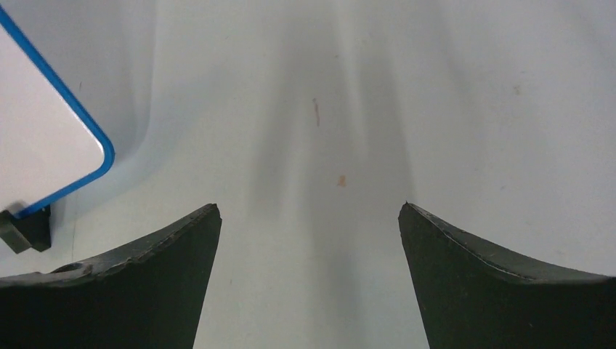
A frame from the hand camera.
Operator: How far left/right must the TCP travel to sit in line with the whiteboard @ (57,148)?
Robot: left by 17.9 centimetres
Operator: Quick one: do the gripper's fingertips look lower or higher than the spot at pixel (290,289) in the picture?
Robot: higher
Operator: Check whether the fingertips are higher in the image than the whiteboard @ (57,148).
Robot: no
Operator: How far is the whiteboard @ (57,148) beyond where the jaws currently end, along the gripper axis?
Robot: 7.1 centimetres
